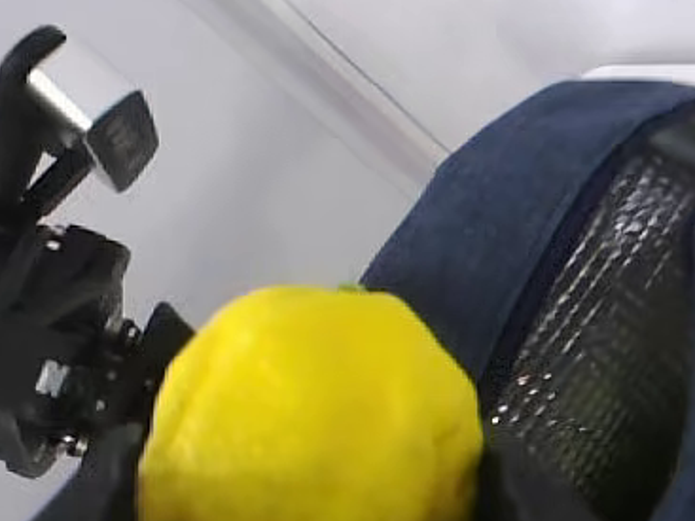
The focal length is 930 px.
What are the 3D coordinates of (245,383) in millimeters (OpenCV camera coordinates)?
(-11, 13, 97)

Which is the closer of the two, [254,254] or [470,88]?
[470,88]

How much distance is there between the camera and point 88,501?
9.3 cm

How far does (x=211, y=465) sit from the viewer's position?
94 millimetres

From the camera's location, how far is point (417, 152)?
0.968 m

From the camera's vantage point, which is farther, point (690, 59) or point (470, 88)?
point (470, 88)

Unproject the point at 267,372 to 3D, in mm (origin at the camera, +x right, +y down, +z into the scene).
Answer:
(-8, 12, 97)

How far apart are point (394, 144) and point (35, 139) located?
27.79 inches

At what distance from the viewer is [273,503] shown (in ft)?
0.303

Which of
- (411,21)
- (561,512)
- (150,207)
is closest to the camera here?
(561,512)

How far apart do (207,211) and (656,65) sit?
49.1 centimetres

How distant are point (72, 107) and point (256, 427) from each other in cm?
21.5

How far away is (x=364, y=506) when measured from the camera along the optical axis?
3.68 inches

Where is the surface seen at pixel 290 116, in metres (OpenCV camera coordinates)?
(-0.058, -0.145, 0.943)

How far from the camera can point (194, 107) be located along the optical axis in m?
0.890

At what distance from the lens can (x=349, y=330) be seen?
0.103 m

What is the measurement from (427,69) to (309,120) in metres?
0.210

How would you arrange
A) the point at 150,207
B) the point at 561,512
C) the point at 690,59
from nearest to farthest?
1. the point at 561,512
2. the point at 690,59
3. the point at 150,207

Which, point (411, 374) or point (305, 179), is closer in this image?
point (411, 374)

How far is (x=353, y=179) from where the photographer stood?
3.255ft

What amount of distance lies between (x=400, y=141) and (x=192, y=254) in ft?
0.803

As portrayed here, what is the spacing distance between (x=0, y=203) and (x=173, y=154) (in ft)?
1.990

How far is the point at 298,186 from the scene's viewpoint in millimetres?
966
